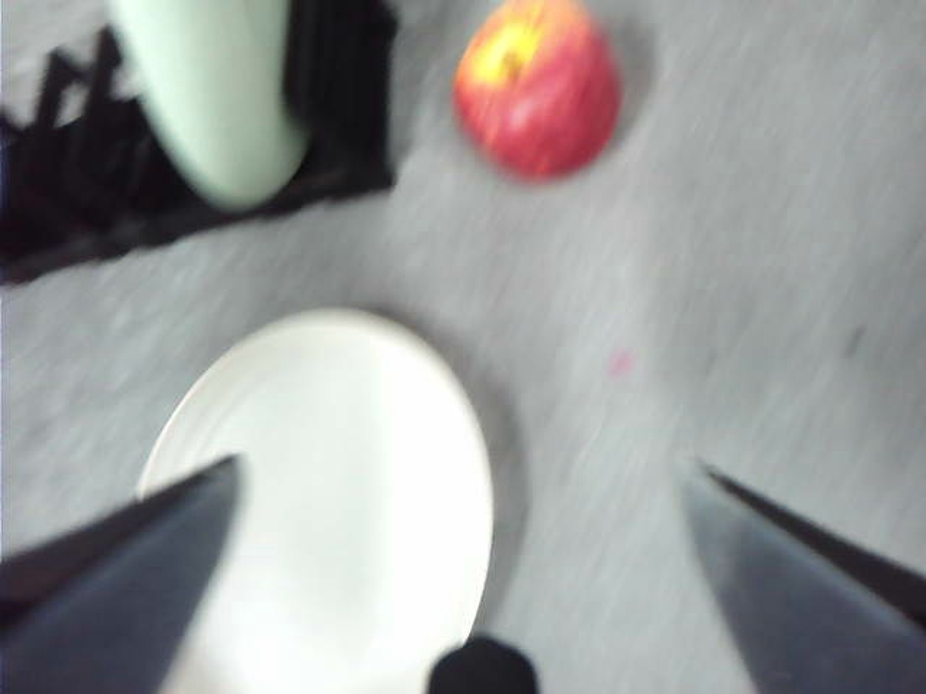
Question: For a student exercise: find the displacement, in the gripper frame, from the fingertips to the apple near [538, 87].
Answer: 1.1 inches to the right, 2.9 inches up and 7.0 inches forward in the gripper frame.

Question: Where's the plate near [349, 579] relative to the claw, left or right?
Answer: I'd say left.

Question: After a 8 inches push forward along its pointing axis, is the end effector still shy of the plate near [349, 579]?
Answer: no

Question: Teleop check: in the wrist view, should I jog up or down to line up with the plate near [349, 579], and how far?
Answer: Roughly 5.8 inches down.

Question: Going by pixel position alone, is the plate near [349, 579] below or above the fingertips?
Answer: In the picture, the plate near [349, 579] is below the fingertips.

